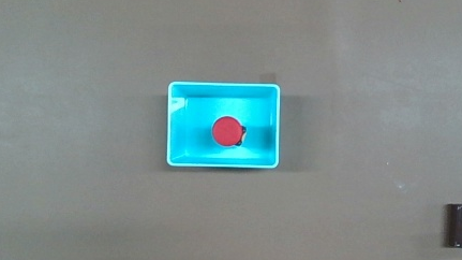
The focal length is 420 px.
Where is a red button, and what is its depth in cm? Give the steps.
Location: (228, 132)
Edge pixels: (212, 131), (243, 131)
Size in the image = 243 - 212 = 31 px
True size ~ 3.9 cm
Distance = focal length * true size / size in the image = 420 * 3.9 / 31 = 52.8 cm
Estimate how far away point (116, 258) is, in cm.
60.2
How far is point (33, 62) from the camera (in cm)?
59.6
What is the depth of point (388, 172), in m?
0.61
